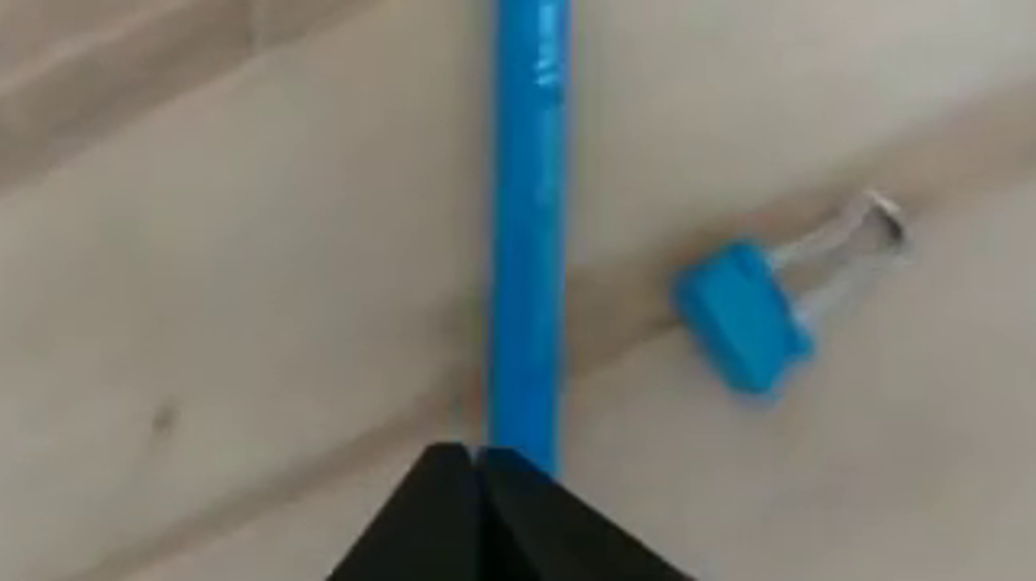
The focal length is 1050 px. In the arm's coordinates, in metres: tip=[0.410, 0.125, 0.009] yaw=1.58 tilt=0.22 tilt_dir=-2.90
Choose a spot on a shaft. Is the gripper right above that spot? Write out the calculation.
Shaft: at (518, 421)
Spot straight below the gripper: (461, 457)
Offset right in the picture ≈ 0.006 m
Offset up in the picture ≈ 0.005 m
Picture right, in the arm's axes = (cos(yaw), sin(yaw)) = (cos(1.58), sin(1.58)) = (-0.009, 1.000)
Picture up, in the arm's axes = (-sin(yaw), cos(yaw)) = (-1.000, -0.009)
Move = offset right · picture right + offset up · picture up = 0.006 · (-0.009, 1.000) + 0.005 · (-1.000, -0.009) = (-0.005, 0.006) m
Goal = tip + move = (0.410, 0.125) + (-0.005, 0.006) = (0.405, 0.131) m
Distance to move = √((-0.005)² + 0.006²) = 0.008 m
Lined up (within 0.02 m)? 0.008 < 0.02, so yes
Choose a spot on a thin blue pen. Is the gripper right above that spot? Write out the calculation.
Thin blue pen: at (527, 108)
Spot straight below the gripper: (461, 457)
Offset right in the picture ≈ 0.006 m
Offset up in the picture ≈ 0.039 m
Picture right, in the arm's axes = (cos(yaw), sin(yaw)) = (cos(1.58), sin(1.58)) = (-0.009, 1.000)
Picture up, in the arm's axes = (-sin(yaw), cos(yaw)) = (-1.000, -0.009)
Move = offset right · picture right + offset up · picture up = 0.006 · (-0.009, 1.000) + 0.039 · (-1.000, -0.009) = (-0.039, 0.006) m
Goal = tip + move = (0.410, 0.125) + (-0.039, 0.006) = (0.371, 0.131) m
Distance to move = √((-0.039)² + 0.006²) = 0.039 m
Lined up (within 0.02 m)? 0.039 ≥ 0.02, so no
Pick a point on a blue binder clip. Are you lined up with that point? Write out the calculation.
Blue binder clip: at (743, 317)
Spot straight below the gripper: (461, 457)
Offset right in the picture ≈ 0.029 m
Offset up in the picture ≈ 0.017 m
Picture right, in the arm's axes = (cos(yaw), sin(yaw)) = (cos(1.58), sin(1.58)) = (-0.009, 1.000)
Picture up, in the arm's axes = (-sin(yaw), cos(yaw)) = (-1.000, -0.009)
Move = offset right · picture right + offset up · picture up = 0.029 · (-0.009, 1.000) + 0.017 · (-1.000, -0.009) = (-0.017, 0.029) m
Goal = tip + move = (0.410, 0.125) + (-0.017, 0.029) = (0.393, 0.154) m
Distance to move = √((-0.017)² + 0.029²) = 0.034 m
Lined up (within 0.02 m)? 0.034 ≥ 0.02, so no
